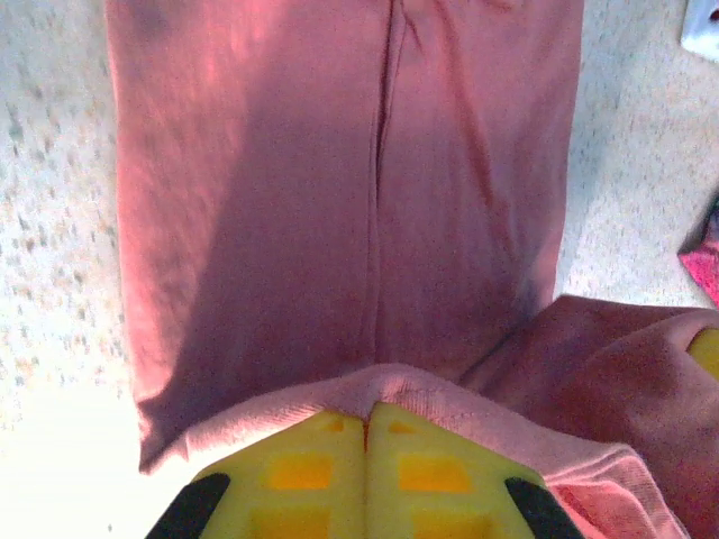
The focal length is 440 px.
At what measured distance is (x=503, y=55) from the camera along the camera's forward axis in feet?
0.76

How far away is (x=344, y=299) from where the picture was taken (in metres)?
0.22

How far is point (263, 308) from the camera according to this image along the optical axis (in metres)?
0.20

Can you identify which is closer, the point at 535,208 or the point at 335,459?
the point at 335,459

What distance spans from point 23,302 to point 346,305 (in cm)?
13.2

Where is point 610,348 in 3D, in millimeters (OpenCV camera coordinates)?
(103, 33, 177)

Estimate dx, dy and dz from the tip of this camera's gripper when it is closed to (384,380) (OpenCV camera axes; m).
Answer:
(0.004, -0.009, 0.006)

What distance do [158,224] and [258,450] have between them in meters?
0.13

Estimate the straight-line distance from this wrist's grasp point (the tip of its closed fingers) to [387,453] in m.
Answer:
0.02

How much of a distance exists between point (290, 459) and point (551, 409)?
143 mm

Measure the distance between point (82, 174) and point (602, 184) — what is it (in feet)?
1.00

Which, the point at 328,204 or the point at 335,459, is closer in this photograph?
the point at 335,459

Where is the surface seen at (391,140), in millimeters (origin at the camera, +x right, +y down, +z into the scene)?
(16, -63, 214)

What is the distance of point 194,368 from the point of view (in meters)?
0.19

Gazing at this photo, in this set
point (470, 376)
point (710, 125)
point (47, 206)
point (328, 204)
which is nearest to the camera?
point (47, 206)

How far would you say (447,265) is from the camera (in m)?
0.25

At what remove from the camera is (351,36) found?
19.3cm

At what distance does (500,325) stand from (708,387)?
0.13m

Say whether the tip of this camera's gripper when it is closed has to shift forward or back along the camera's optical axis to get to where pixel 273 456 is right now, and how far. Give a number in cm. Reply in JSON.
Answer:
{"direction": "back", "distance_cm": 2.4}

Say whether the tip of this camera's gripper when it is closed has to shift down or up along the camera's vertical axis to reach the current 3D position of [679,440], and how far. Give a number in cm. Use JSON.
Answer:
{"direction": "down", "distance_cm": 2.0}

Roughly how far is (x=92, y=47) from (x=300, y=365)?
153mm

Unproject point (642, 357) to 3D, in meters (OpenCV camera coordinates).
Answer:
(0.107, 0.034, 0.164)

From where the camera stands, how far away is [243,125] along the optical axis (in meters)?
0.18

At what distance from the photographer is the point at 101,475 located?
0.599 feet

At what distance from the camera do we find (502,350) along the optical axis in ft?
0.85

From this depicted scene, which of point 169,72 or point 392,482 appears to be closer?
point 392,482

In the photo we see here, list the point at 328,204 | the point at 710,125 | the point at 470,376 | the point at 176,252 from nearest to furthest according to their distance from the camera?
the point at 176,252
the point at 328,204
the point at 470,376
the point at 710,125
